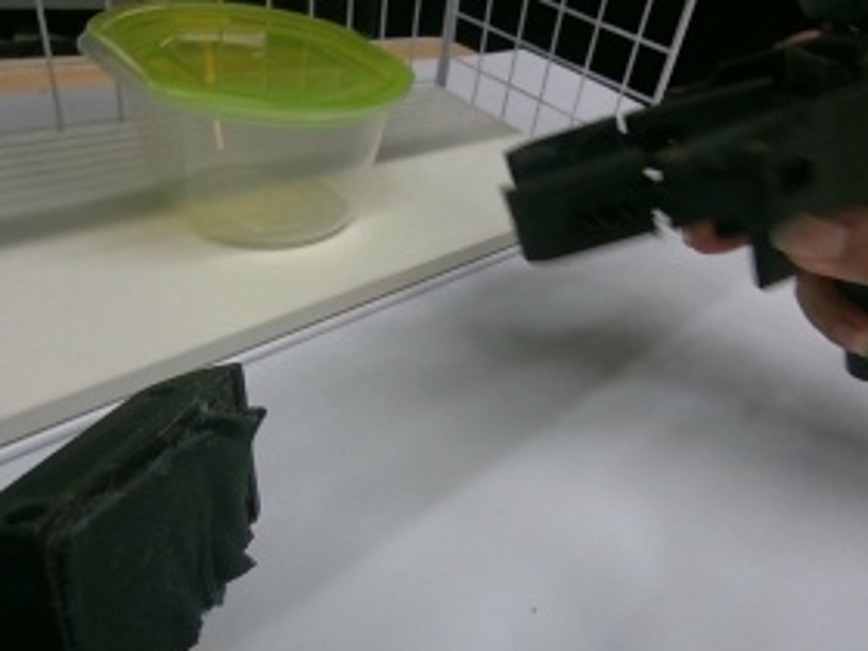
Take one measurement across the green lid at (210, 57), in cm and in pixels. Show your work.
True size: about 11.3 cm
Opposite edges: (81, 43), (410, 80)
Size in the image = sqrt((410 - 81)^2 + (80 - 43)^2) = 331 px
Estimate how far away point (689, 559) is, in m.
0.210
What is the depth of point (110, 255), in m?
0.233
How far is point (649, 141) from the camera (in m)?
0.224
